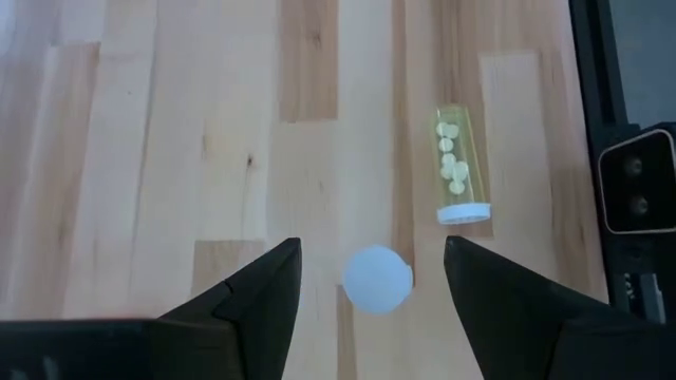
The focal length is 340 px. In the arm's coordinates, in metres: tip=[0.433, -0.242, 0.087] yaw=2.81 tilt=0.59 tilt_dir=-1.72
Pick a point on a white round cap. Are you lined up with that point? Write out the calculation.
White round cap: at (376, 274)
Where the gripper would land: (375, 256)
Offset right in the image ≈ 0.000 m
Offset up in the image ≈ -0.006 m
Image right, in the arm's axes = (cos(yaw), sin(yaw)) = (cos(2.81), sin(2.81)) = (-0.946, 0.326)
Image up, in the arm's axes = (-sin(yaw), cos(yaw)) = (-0.326, -0.946)
Move = offset right * image right + offset up * image up = 0.000 * (-0.946, 0.326) + (-0.006) * (-0.326, -0.946) = (0.002, 0.006) m
Target = tip + move = (0.433, -0.242) + (0.002, 0.006) = (0.435, -0.236) m
Distance to move = sqrt(0.002^2 + 0.006^2) = 0.006 m
Lined up (within 0.02 m)? 0.006 < 0.02, so yes
